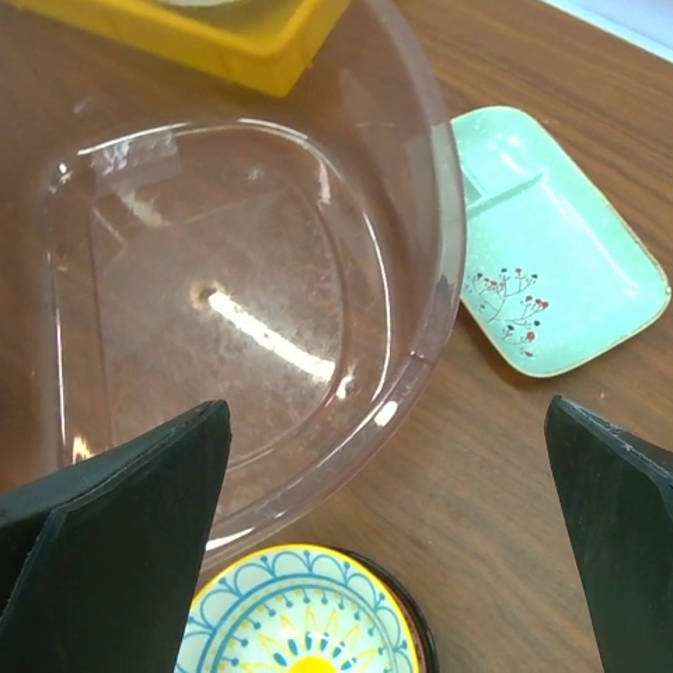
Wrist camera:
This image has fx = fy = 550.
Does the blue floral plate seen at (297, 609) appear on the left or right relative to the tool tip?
left

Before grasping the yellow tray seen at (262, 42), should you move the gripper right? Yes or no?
no

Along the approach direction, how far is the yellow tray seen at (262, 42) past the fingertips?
14.9 in

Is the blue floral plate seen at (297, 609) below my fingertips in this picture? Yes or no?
yes

